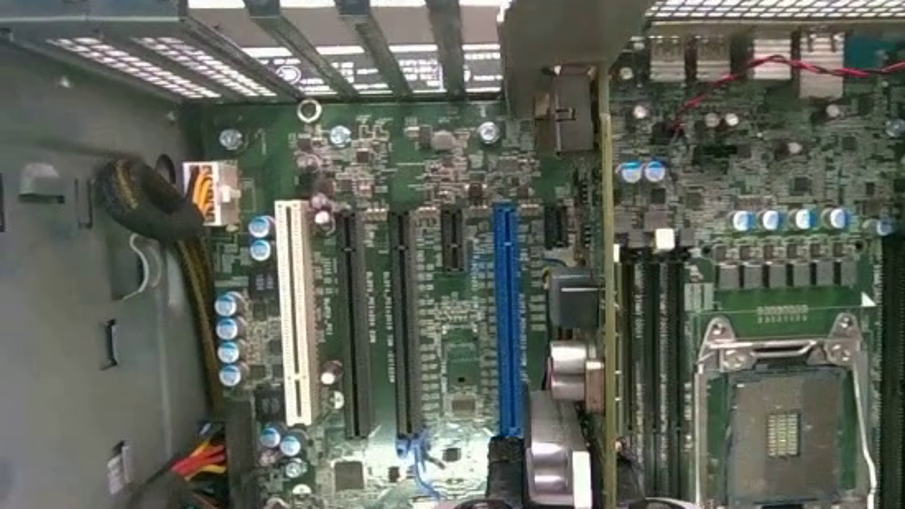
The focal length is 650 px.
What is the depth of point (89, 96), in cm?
18.8
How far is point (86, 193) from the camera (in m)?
0.19
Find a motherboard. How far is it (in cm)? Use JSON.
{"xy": [428, 335], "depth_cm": 26.1}
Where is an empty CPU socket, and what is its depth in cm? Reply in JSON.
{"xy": [785, 434], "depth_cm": 27.4}
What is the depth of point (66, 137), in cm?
17.7
